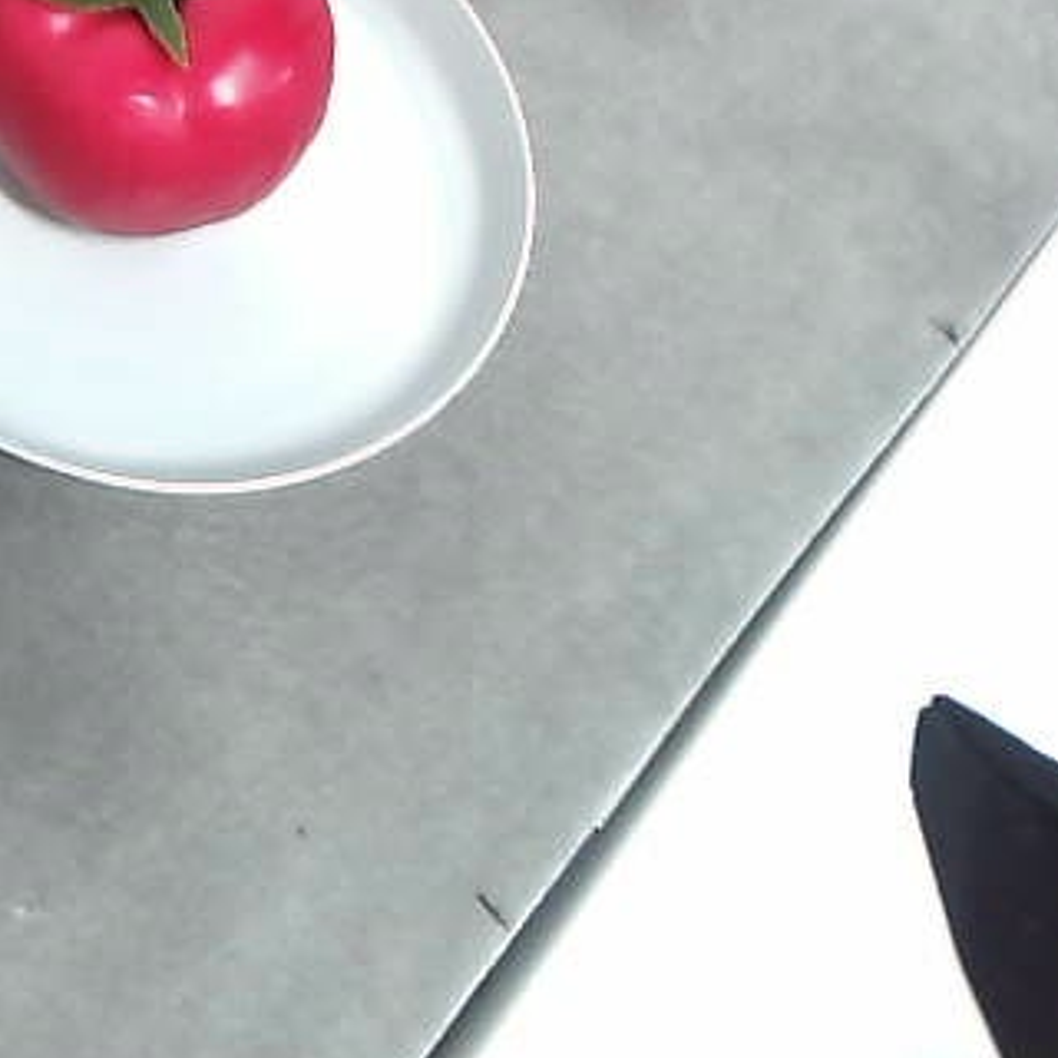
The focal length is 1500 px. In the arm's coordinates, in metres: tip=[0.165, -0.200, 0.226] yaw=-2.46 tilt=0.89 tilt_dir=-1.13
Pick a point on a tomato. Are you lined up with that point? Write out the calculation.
Tomato: pixel (147, 51)
Spot straight below the gripper: (109, 1012)
Gap right in the picture ≈ -0.017 m (measured in the arm's xy plane; from this camera angle, the point appears right of the landing spot)
Gap up in the picture ≈ 0.177 m
Picture right, in the arm's axes = (cos(yaw), sin(yaw)) = (cos(-2.46), sin(-2.46)) = (-0.777, -0.630)
Picture up, in the arm's axes = (-sin(yaw), cos(yaw)) = (0.630, -0.777)
Move = gap right × picture right + gap up × picture up = -0.017 × (-0.777, -0.630) + 0.177 × (0.630, -0.777) = (0.125, -0.127) m
New position = tip + move = (0.165, -0.200) + (0.125, -0.127) = (0.290, -0.327) m
Length of the move = √(0.125² + (-0.127)²) = 0.178 m
Lined up (within 0.02 m)? 0.178 ≥ 0.02, so no
